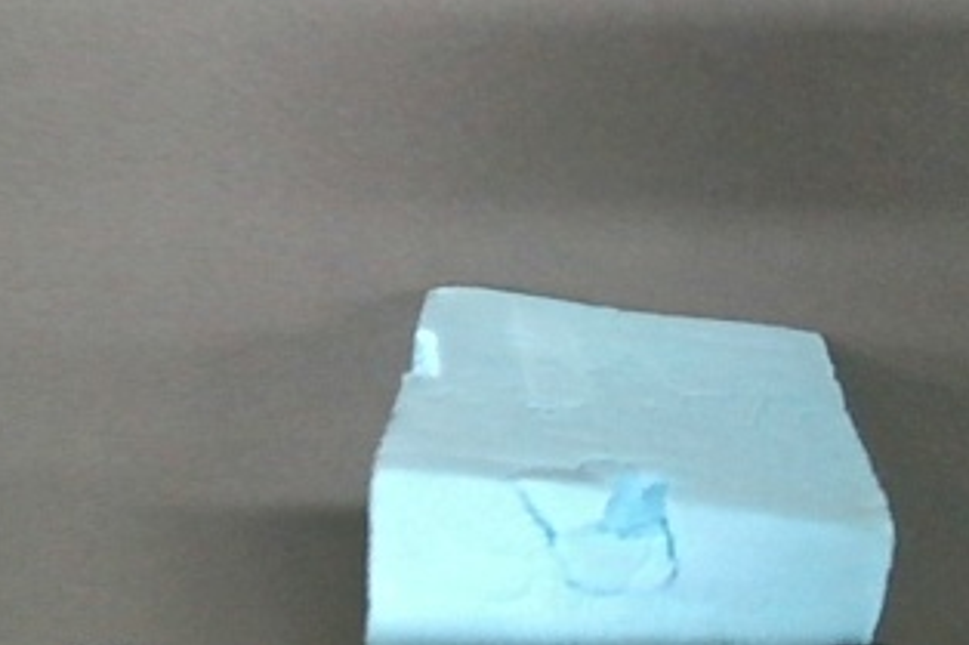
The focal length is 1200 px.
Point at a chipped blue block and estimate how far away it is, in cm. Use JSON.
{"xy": [634, 523], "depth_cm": 13.8}
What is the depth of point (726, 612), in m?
0.14
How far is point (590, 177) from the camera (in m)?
0.18
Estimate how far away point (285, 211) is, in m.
0.18
